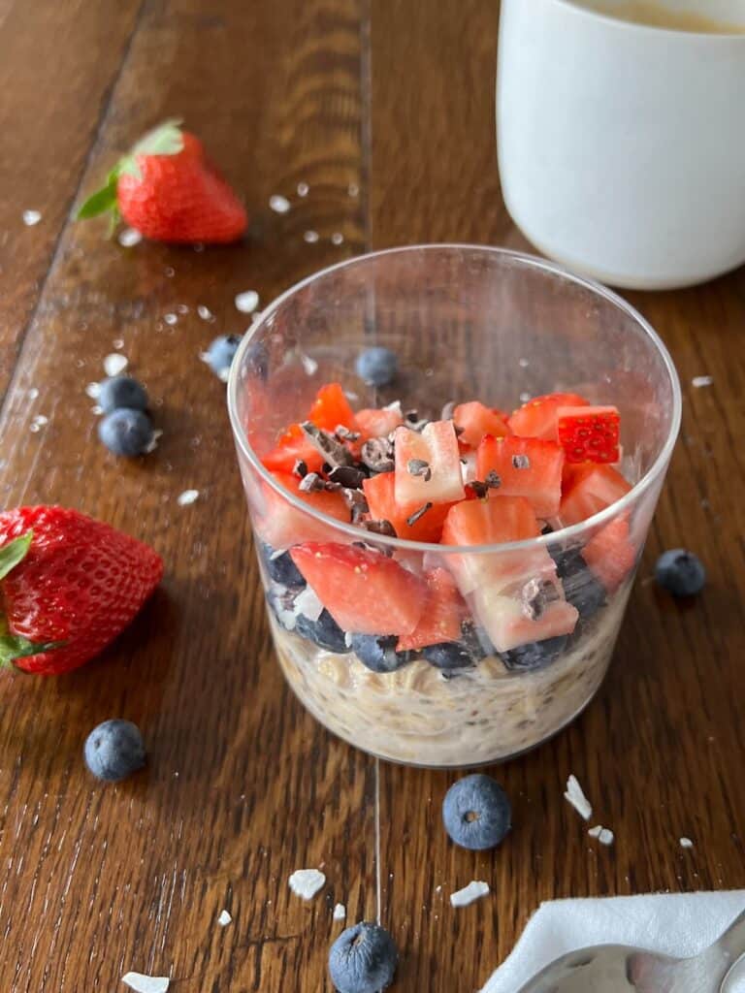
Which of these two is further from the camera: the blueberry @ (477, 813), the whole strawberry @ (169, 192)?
whole strawberry
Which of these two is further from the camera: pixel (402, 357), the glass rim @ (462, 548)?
pixel (402, 357)
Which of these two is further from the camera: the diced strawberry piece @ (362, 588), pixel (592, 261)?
pixel (592, 261)
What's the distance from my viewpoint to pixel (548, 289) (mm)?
359
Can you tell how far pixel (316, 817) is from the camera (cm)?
32
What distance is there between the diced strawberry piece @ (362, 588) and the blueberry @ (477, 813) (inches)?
2
